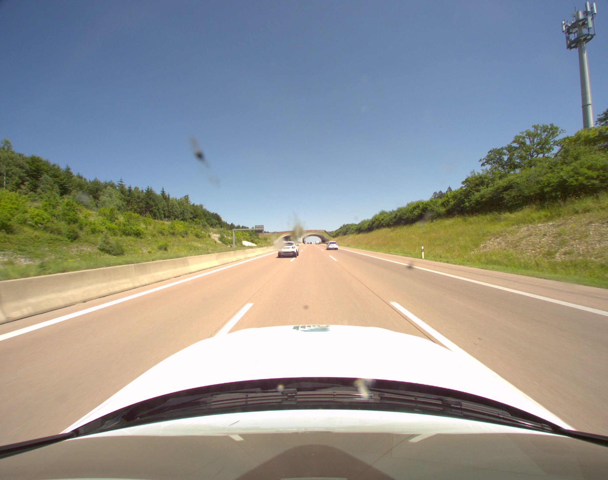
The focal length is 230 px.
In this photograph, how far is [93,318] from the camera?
15.4 ft

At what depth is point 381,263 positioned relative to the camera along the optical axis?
14740 millimetres

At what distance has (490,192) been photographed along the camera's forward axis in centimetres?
2516

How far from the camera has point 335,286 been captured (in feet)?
24.7

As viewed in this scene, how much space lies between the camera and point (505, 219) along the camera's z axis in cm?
2002

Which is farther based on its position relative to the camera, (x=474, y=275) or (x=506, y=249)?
(x=506, y=249)

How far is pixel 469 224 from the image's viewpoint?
24914mm

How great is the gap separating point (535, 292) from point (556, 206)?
16.1m

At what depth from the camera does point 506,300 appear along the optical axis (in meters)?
5.50

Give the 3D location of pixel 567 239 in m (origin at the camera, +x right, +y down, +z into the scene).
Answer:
(14.71, 0.02, 12.93)

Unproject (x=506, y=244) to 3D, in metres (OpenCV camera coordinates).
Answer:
(14.35, 0.39, 16.46)

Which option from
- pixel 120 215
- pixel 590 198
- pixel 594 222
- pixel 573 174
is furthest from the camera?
pixel 120 215

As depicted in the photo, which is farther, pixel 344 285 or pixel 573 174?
pixel 573 174

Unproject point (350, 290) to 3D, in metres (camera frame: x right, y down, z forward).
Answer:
(1.29, 1.56, 6.97)

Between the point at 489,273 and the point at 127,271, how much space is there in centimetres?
1422

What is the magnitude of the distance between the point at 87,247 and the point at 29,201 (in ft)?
33.3

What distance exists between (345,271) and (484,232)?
16316 mm

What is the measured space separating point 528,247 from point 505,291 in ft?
38.4

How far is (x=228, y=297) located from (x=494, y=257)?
635 inches

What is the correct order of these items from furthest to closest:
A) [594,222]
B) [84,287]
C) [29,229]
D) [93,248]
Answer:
[93,248] → [29,229] → [594,222] → [84,287]

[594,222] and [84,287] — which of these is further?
[594,222]

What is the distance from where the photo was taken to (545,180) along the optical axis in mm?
18945

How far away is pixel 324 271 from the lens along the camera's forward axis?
1137cm
